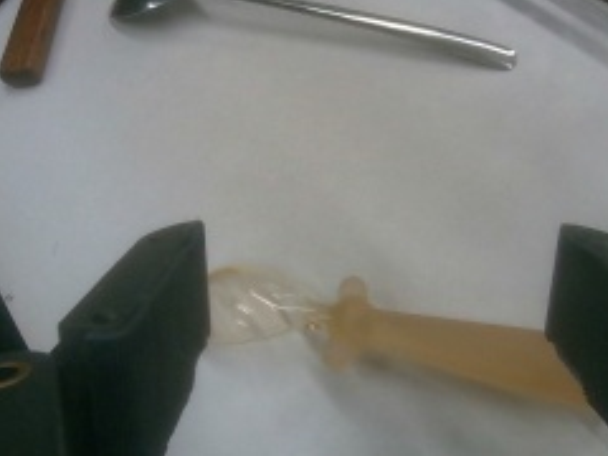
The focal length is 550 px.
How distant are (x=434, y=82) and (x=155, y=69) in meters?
0.115

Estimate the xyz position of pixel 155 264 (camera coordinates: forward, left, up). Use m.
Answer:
(0.084, 0.022, -0.006)

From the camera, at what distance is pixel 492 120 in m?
0.195

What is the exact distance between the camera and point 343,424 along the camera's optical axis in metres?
0.154

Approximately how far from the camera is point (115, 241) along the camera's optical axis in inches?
7.65

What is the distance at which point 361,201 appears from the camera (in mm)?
187

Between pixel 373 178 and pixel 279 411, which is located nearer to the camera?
pixel 279 411

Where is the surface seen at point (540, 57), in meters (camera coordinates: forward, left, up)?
(0.205, -0.090, 0.065)

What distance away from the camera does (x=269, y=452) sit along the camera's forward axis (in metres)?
0.154

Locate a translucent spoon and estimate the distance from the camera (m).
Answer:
(401, 335), 0.150 m

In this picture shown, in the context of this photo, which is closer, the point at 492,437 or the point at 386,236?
the point at 492,437

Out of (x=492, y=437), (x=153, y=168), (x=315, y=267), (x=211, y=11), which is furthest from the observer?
(x=211, y=11)

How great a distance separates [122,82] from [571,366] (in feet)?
0.664

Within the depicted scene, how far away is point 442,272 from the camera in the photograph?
0.171 meters

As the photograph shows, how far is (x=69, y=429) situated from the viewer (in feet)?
0.199

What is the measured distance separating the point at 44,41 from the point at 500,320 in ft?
0.712

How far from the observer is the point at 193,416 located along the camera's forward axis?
0.531 feet

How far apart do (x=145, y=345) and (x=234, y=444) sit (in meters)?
0.096
